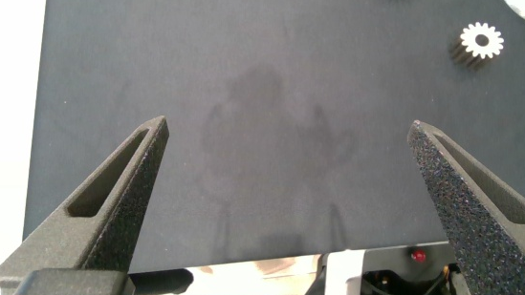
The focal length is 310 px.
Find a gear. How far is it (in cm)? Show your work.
Position in the image: (478, 45)
Edge pixels: (466, 64), (491, 27)
Size in pixels = √((491 - 466)² + (64 - 27)²) = 45 px
Real size ≈ 4.5 cm
Distance from the camera = focal length · real size / size in pixels = 310 · 4.5 / 45 = 31.0 cm
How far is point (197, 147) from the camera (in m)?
0.335
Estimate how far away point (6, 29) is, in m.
0.384
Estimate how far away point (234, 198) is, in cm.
32.0
